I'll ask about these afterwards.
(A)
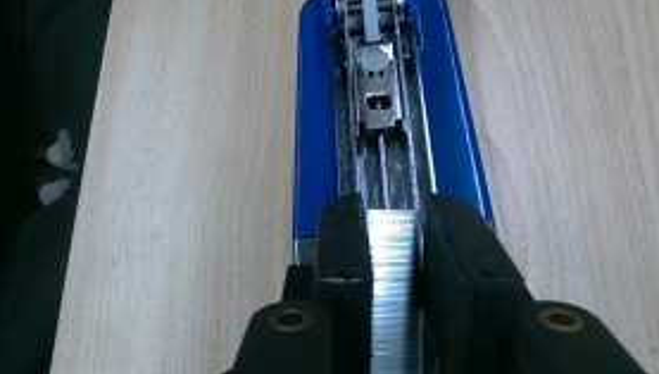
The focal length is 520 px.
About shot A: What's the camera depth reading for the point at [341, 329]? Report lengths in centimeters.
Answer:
7.5 centimeters
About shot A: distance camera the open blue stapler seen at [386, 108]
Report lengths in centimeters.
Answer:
13.6 centimeters
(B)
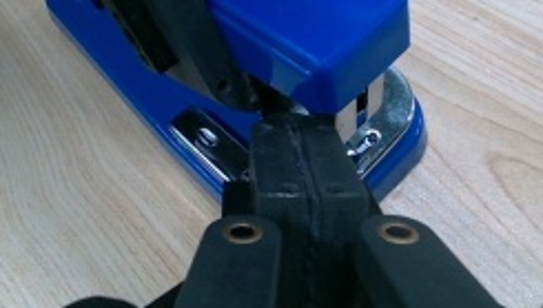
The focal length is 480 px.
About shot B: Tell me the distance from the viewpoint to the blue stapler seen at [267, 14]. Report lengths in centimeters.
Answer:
8.5 centimeters
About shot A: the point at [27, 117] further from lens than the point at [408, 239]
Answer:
Yep
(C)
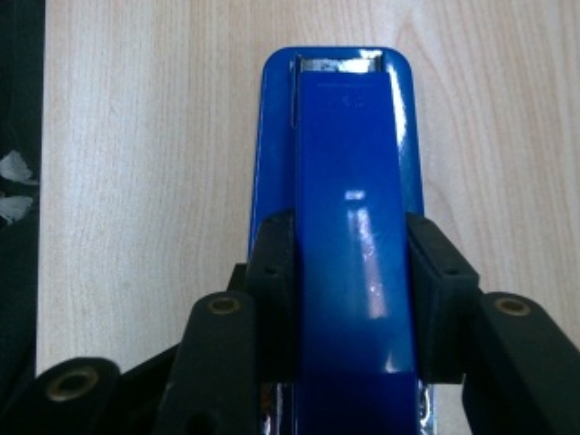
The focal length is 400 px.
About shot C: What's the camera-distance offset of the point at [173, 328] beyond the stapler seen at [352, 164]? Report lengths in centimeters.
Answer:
4.3 centimeters
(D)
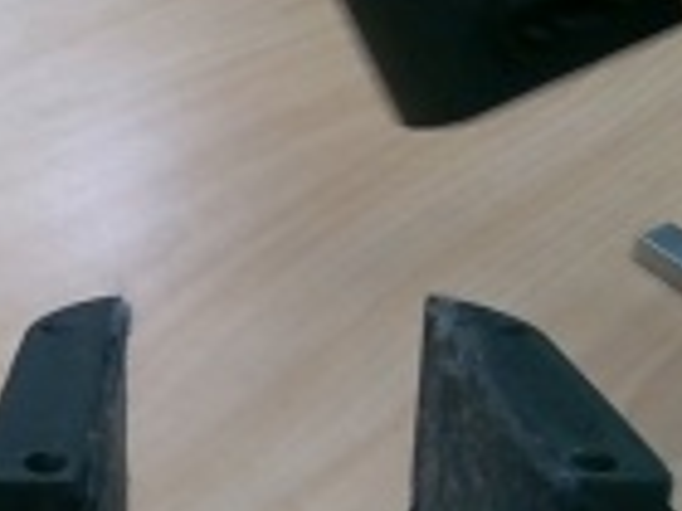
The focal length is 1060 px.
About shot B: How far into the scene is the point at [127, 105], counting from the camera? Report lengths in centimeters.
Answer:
14.9 centimeters
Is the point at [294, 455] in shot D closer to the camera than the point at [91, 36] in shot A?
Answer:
Yep
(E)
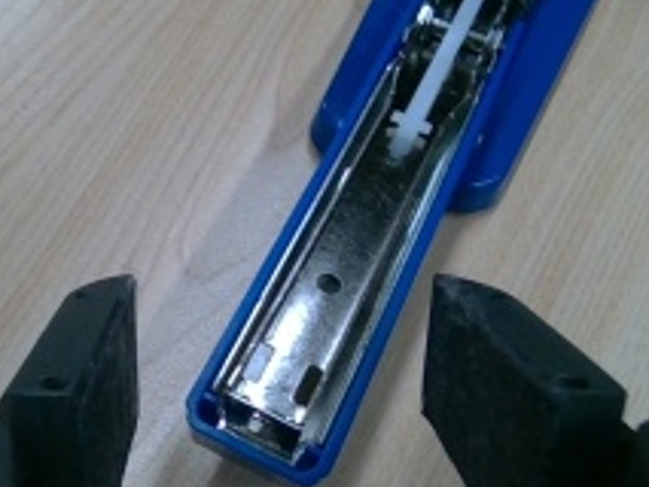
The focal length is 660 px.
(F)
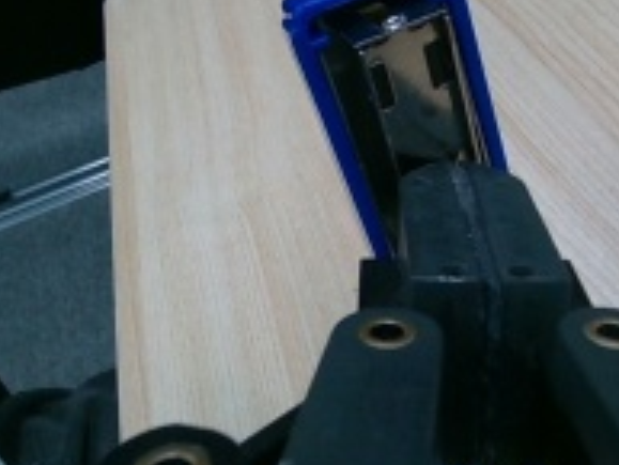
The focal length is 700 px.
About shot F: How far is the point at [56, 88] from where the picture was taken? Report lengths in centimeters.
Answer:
167.1 centimeters
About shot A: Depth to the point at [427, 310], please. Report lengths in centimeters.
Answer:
9.3 centimeters
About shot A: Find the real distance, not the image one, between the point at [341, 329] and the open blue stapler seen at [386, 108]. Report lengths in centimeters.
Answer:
7.5 centimeters
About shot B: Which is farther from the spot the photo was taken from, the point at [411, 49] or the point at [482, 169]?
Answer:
The point at [411, 49]
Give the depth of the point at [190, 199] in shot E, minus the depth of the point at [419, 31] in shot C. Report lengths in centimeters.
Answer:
2.8 centimeters
